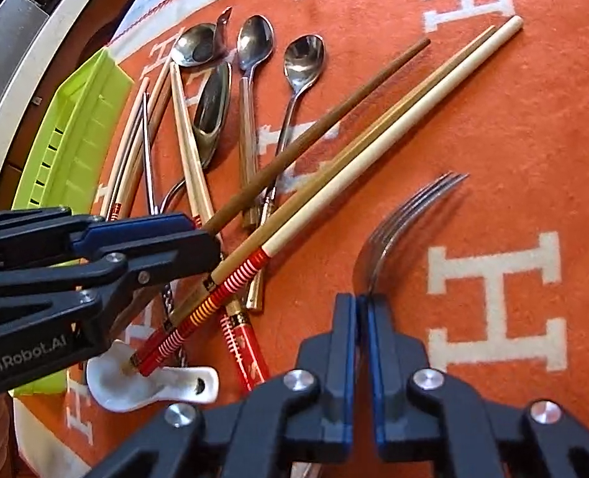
Operator: What's the camera depth reading for the fork located at (389, 238)? Reply in plain English.
Robot: The fork located at (389, 238) appears at a camera distance of 0.132 metres.
Operator: What's the camera depth reading for the spot at pixel (87, 123)? Reply in plain English.
Robot: The spot at pixel (87, 123) appears at a camera distance of 0.276 metres.
Operator: What's the camera depth reading for the spot at pixel (349, 437)? Reply in plain English.
Robot: The spot at pixel (349, 437) appears at a camera distance of 0.072 metres.
Operator: What's the camera depth reading for the spot at pixel (302, 315)? Reply in plain English.
Robot: The spot at pixel (302, 315) appears at a camera distance of 0.147 metres.
Operator: What's the camera depth reading for the spot at pixel (492, 105)? Reply in plain English.
Robot: The spot at pixel (492, 105) appears at a camera distance of 0.127 metres.
Operator: What's the camera depth reading for the spot at pixel (432, 180)? Reply in plain English.
Robot: The spot at pixel (432, 180) appears at a camera distance of 0.133 metres.
Operator: What is the distance between the camera and the spot at pixel (458, 407)? Reply in plain English.
Robot: The distance between the lens and the spot at pixel (458, 407) is 0.069 metres.
